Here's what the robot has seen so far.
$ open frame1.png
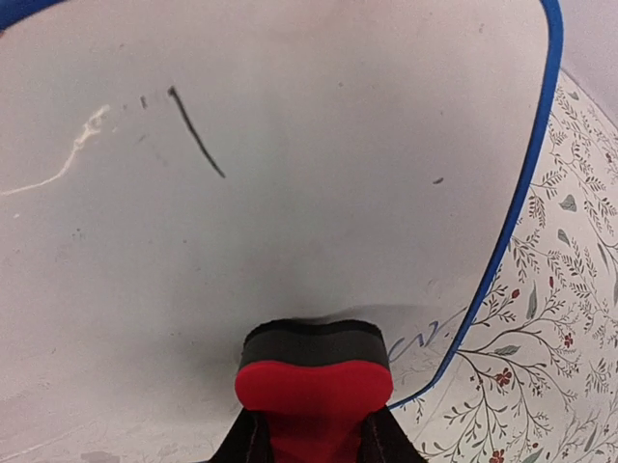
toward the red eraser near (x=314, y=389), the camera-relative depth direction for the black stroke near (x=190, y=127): farther
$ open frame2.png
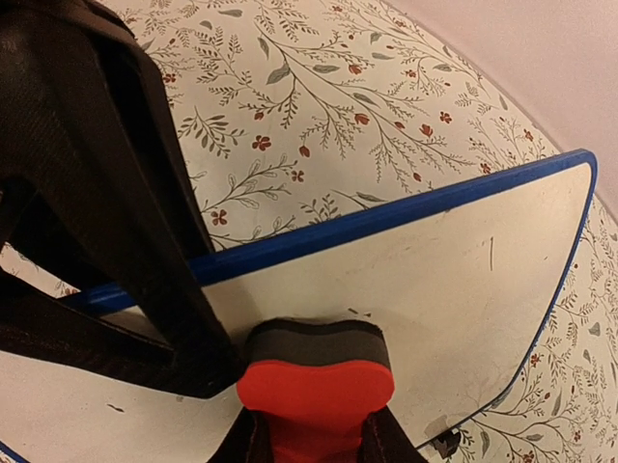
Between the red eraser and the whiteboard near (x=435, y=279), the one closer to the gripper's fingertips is the red eraser.
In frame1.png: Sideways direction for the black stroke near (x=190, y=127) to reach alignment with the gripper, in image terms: right.
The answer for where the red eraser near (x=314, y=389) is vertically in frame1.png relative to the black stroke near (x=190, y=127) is down.
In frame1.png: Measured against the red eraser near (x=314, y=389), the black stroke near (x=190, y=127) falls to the left in the image.
